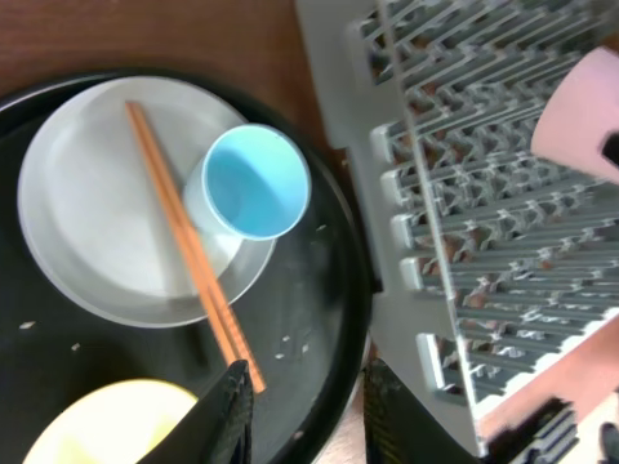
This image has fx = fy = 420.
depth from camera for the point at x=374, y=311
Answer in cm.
42.2

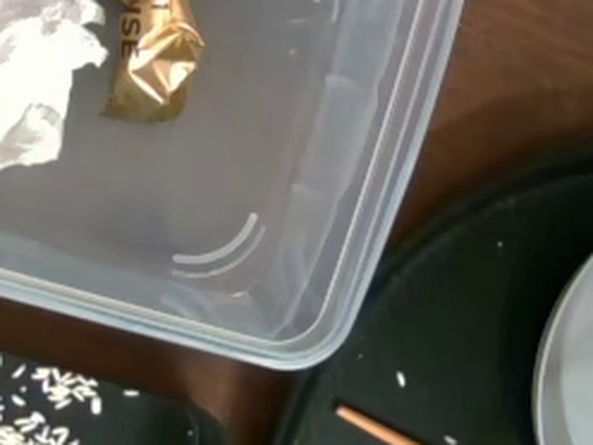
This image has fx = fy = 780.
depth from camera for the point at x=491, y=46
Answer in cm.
35.5

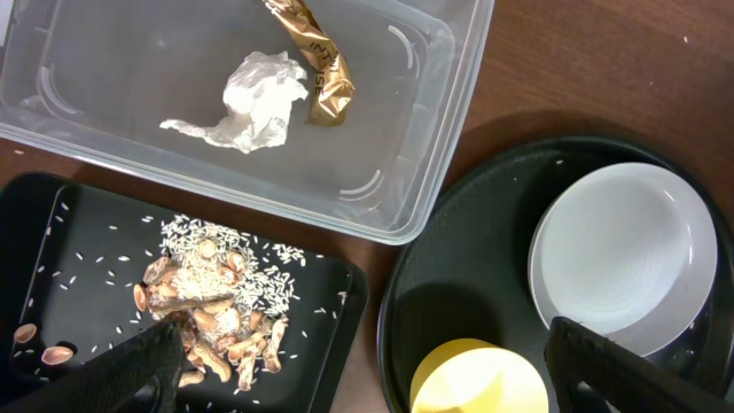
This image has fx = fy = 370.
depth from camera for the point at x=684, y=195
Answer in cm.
34.8

